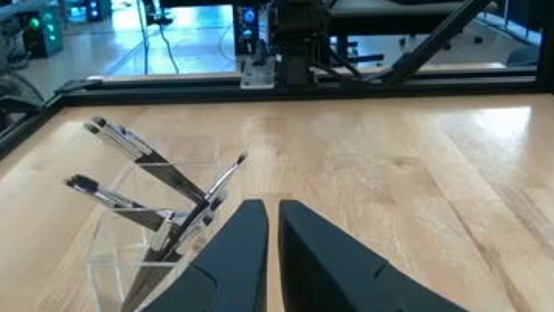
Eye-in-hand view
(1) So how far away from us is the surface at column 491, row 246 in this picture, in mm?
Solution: Maybe 421 millimetres.
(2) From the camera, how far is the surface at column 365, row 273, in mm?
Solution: It's roughly 73 millimetres from the lens.
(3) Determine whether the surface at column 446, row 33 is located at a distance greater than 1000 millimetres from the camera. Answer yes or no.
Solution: No.
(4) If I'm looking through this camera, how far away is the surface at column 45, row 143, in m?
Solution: Roughly 0.644 metres.
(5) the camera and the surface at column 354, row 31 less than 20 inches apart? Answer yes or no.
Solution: No.
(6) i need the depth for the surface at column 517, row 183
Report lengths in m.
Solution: I'd estimate 0.516 metres.
